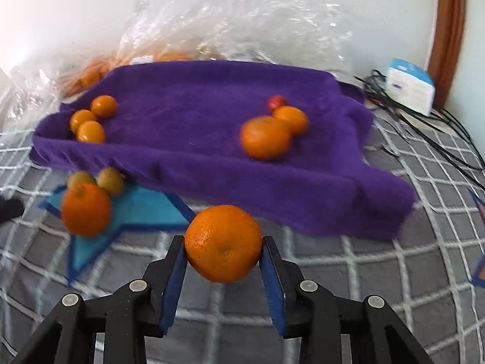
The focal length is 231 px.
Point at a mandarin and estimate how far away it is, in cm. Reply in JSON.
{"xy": [224, 244], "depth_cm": 10.1}
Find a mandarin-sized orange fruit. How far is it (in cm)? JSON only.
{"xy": [265, 137], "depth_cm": 17.7}
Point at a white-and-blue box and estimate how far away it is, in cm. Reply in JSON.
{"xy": [410, 86], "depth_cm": 25.1}
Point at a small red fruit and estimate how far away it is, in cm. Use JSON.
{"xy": [277, 102], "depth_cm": 22.8}
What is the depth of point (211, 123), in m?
0.237
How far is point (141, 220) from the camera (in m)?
0.165
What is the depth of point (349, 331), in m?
0.061
